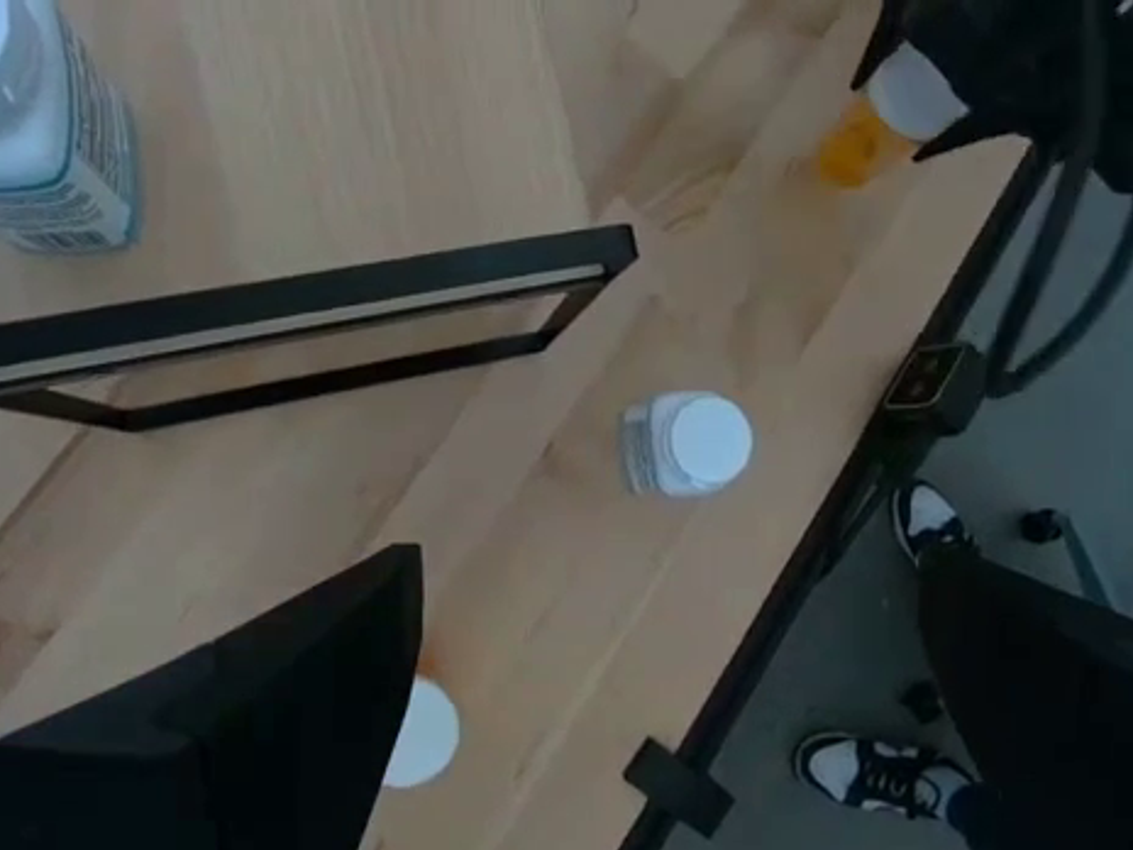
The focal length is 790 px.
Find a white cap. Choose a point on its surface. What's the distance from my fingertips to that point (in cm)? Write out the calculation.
Where the fingertips would meet: at (684, 585), depth ≈ 11.0 cm
White cap: at (711, 431), depth ≈ 35.3 cm
Forward = object depth − fingertip depth = 35.3 − 11.0 = 24.3 cm
Right of the fingertips ≈ 3.5 cm
Down from the fingertips ≈ -2.6 cm
Straight-line distance = √(forward² + right² + down²) = √(24.3² + 3.5² + (-2.6)²) = 24.7 cm
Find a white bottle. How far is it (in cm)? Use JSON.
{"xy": [1, 123], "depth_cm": 17.1}
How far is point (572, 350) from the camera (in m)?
0.425
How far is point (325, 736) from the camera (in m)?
0.076
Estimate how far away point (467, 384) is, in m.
0.409
